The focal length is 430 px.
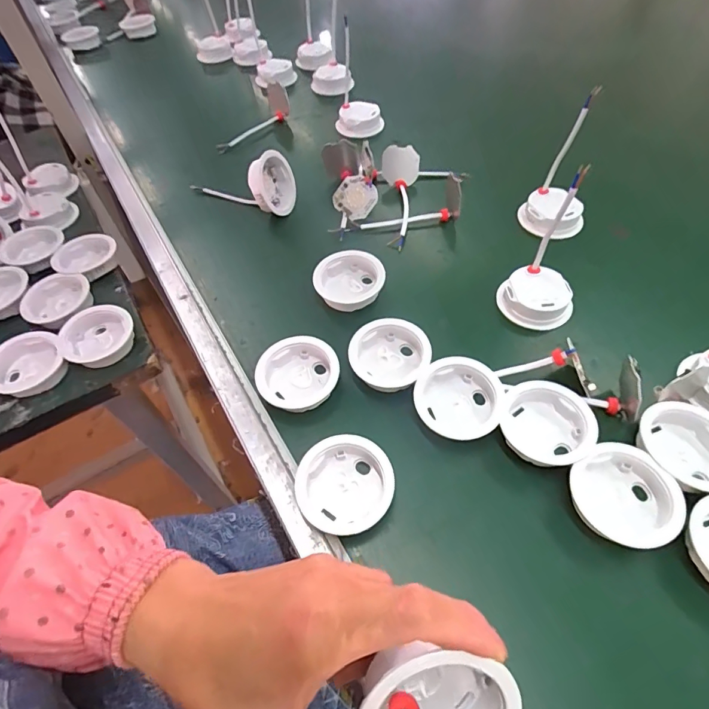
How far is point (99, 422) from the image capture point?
1.146 meters

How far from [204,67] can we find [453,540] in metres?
0.903

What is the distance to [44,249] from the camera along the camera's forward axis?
1.819ft

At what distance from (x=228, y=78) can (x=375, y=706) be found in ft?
3.184

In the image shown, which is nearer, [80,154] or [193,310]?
[193,310]

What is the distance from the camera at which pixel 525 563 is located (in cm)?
31.3

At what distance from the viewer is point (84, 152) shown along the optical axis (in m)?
0.707

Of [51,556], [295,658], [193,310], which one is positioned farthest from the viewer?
[193,310]

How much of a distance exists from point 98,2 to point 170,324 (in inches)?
29.72

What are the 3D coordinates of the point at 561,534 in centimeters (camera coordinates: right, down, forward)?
(15.2, 13.3, 31.9)

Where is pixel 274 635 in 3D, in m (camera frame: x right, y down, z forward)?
(-0.033, 0.117, 0.179)

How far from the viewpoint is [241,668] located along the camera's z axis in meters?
0.183

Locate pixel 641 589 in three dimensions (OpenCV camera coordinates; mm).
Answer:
(196, 160, 295)

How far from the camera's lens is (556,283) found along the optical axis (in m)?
0.433

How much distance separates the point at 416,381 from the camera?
14.62 inches

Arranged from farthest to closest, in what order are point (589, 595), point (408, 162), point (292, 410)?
point (408, 162), point (292, 410), point (589, 595)

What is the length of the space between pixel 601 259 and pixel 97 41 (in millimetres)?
950

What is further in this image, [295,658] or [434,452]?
[434,452]

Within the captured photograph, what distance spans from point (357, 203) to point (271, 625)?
1.491ft

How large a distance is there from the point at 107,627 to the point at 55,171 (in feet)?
2.136

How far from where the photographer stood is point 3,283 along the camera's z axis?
505 mm

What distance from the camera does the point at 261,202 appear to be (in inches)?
20.32
